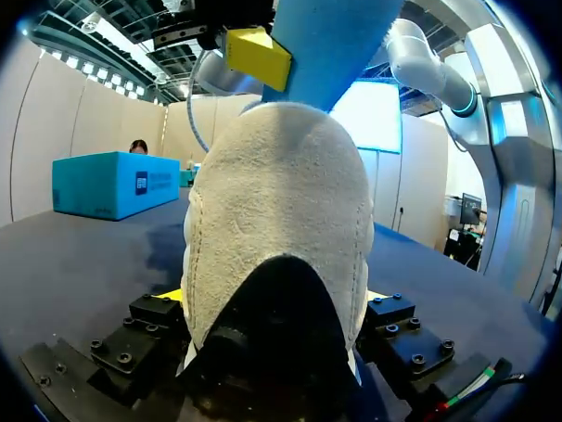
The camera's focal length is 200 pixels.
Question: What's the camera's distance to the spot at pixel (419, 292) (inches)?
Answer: 6.4 inches

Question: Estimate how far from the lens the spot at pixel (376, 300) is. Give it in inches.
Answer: 2.9 inches

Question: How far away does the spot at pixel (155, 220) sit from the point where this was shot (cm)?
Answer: 34.2 centimetres

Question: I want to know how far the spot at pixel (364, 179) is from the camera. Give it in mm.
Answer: 66 millimetres

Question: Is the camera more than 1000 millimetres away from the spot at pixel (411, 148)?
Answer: yep

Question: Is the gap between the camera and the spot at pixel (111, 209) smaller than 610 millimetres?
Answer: yep

